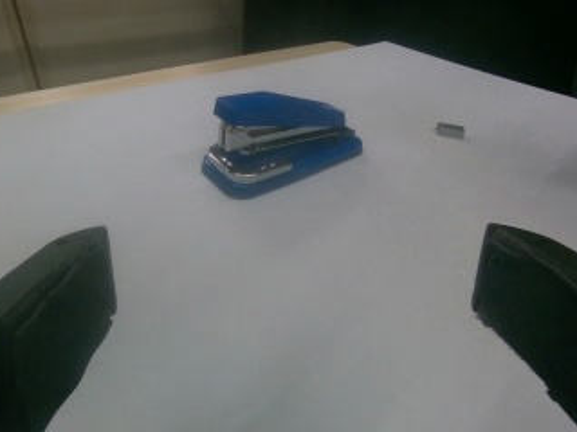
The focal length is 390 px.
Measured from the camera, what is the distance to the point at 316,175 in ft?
0.995

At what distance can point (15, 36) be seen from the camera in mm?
1159

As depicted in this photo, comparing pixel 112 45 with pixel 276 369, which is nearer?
pixel 276 369

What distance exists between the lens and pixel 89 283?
74mm

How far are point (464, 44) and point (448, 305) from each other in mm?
756

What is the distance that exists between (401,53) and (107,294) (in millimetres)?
622

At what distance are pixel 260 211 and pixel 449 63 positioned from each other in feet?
1.507

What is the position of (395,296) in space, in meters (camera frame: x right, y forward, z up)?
(0.057, 0.216, -0.043)

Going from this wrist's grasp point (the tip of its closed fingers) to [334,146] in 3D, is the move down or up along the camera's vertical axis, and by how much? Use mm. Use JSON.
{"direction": "up", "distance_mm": 62}

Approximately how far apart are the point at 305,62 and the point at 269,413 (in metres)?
0.471

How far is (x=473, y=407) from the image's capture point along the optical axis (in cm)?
17.2

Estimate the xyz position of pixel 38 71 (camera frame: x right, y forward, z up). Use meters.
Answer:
(-0.853, 1.252, 0.497)

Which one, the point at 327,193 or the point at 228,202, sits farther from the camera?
the point at 327,193

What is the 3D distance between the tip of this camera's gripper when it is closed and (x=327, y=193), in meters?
0.176

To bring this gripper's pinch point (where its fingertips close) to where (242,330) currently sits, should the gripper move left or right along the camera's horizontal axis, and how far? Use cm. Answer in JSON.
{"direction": "left", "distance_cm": 2.3}

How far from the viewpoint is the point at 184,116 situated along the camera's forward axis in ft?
1.194

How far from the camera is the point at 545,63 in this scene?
71.5 cm

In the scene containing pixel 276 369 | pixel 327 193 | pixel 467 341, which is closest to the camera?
pixel 276 369

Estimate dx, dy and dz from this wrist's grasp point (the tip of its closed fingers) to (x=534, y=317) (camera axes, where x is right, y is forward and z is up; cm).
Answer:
(4.5, -3.6, -1.2)

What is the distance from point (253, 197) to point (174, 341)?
0.122m

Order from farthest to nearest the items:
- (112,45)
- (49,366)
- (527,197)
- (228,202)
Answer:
(112,45), (527,197), (228,202), (49,366)

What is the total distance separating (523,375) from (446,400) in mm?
43

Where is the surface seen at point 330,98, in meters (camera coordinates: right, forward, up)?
(0.046, 0.435, 0.130)

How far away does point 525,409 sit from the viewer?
0.175 metres

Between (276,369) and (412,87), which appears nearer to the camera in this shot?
(276,369)

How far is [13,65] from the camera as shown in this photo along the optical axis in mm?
1188

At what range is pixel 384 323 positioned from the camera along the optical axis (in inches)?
7.91
